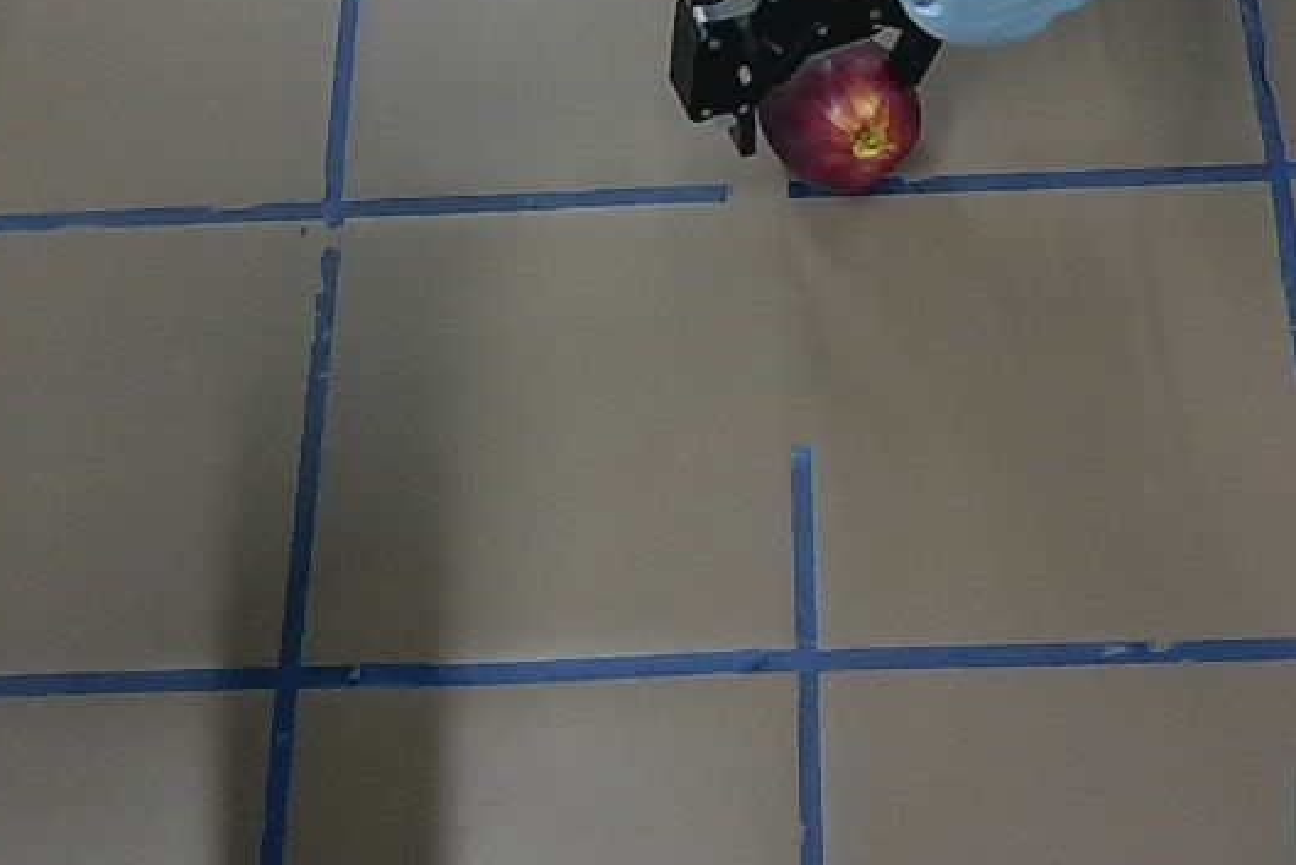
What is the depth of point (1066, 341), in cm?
84.0
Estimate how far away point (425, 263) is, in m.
0.877
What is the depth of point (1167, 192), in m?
0.869
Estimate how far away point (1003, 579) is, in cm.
79.6
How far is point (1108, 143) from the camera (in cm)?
88.6
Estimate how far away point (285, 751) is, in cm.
77.9
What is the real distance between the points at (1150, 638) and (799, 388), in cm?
20.0
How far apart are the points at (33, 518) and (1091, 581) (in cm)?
51.0
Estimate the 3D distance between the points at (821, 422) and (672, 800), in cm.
18.7
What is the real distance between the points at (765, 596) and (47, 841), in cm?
34.1
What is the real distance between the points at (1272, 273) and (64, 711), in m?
0.615
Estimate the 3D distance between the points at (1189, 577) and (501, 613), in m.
0.321
